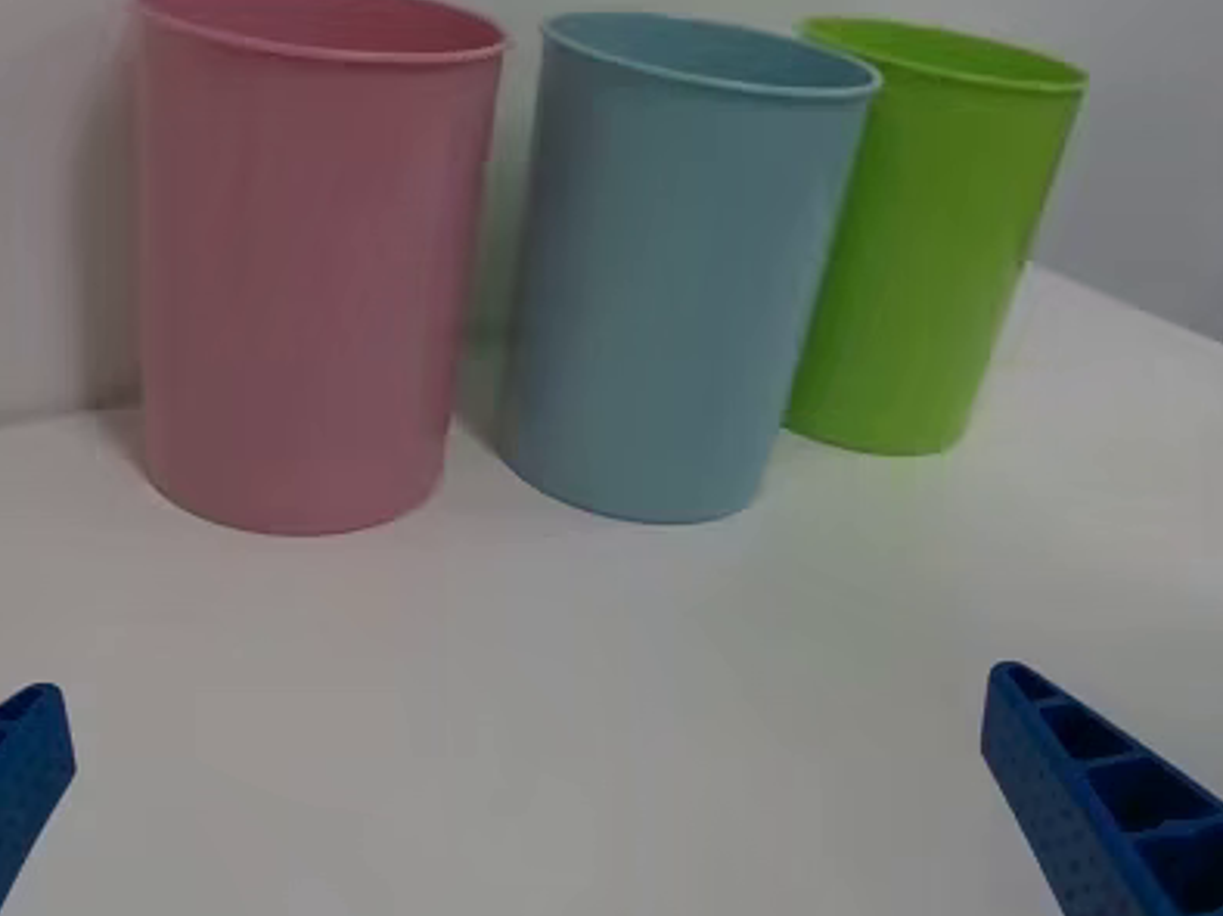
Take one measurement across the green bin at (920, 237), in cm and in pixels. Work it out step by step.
Real size ≈ 26.2 cm
Opposite edges: (929, 454), (946, 32)
Apparent size = √((946 − 929)² + (454 − 32)²) = 422 px
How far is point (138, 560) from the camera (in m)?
0.521
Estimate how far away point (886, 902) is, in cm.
39.0
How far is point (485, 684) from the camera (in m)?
0.474
